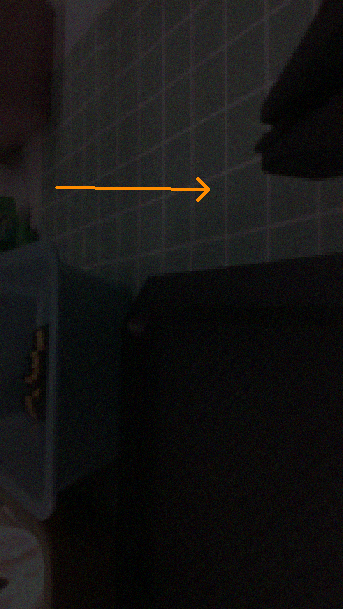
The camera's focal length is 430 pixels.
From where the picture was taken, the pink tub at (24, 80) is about 0.601 metres away.
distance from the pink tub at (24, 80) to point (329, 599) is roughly 0.662 metres
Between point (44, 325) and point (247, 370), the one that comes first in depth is point (247, 370).
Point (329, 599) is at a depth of 0.242 metres.
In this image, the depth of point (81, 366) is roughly 0.375 metres.
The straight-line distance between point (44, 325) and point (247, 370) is 0.377 metres.
